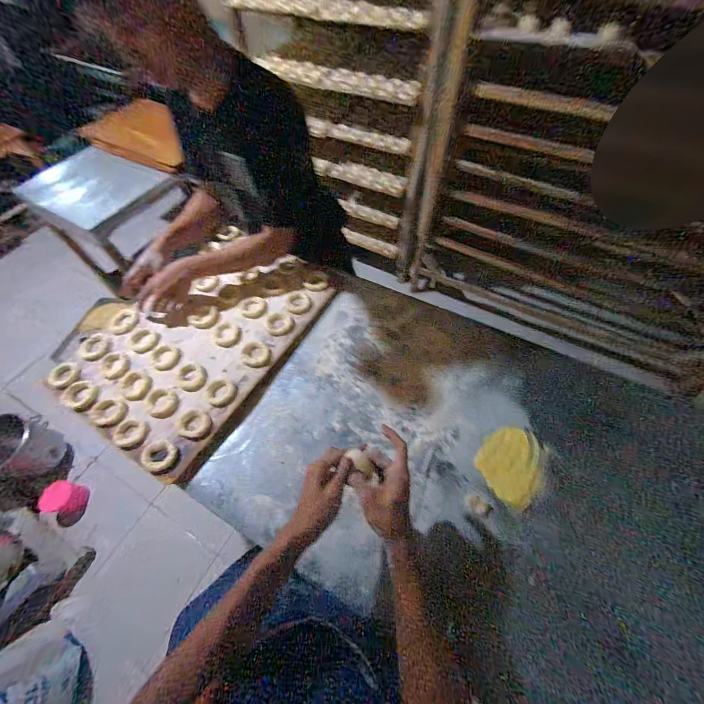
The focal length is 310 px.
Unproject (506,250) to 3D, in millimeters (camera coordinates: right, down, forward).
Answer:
(727, -478, 1453)

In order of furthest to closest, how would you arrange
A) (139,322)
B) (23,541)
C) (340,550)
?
(23,541) → (139,322) → (340,550)

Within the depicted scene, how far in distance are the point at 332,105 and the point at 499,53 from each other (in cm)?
68.7

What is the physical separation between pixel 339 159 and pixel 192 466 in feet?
5.007

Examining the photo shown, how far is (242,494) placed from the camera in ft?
1.920

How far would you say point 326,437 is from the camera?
62.8cm

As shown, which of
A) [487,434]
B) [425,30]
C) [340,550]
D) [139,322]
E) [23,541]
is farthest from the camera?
[23,541]

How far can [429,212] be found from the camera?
5.266 ft

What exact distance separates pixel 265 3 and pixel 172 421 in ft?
5.853

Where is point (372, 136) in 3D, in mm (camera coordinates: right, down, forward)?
(97, -1002, 1436)

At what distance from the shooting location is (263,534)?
554mm

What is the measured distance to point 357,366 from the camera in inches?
27.88

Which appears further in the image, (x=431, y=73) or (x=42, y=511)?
(x=42, y=511)

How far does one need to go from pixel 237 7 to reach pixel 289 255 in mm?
1348

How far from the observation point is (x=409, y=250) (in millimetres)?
1780

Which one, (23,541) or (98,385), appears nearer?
(98,385)

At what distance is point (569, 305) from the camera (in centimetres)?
124.1

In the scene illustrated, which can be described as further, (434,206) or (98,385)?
(434,206)

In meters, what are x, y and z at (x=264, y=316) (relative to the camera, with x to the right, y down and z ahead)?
(-0.216, -0.089, 0.764)

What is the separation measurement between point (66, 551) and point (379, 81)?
2524 mm

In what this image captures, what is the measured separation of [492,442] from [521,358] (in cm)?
18.7

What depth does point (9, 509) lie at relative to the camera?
137.8 cm

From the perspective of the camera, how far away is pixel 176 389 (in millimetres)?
669
